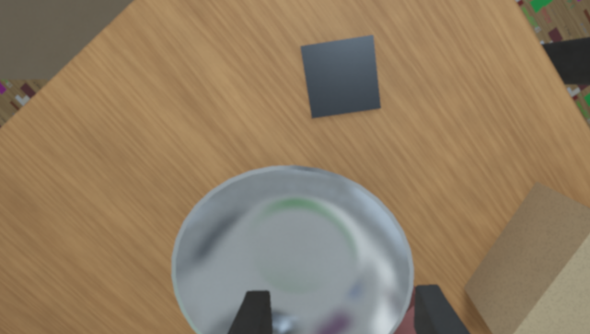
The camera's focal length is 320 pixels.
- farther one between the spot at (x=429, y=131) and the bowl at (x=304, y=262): bowl at (x=304, y=262)
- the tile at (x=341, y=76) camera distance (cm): 22
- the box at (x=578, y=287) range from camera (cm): 18
